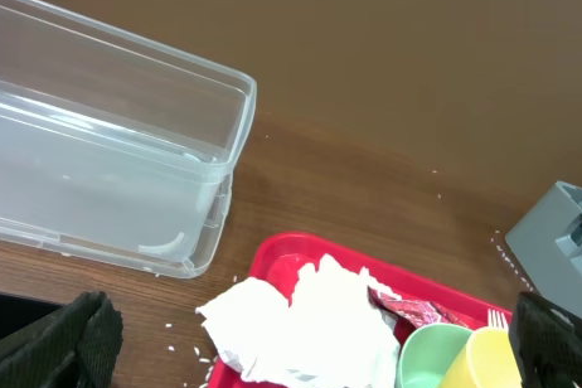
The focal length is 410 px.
The fingertips will meet the green bowl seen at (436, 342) after a gripper-frame move of 3.5 inches right, 6.8 inches down and 5.5 inches forward.
The fingertips will meet the yellow cup after a gripper-frame move of 4.4 inches right, 5.9 inches down and 4.3 inches forward.
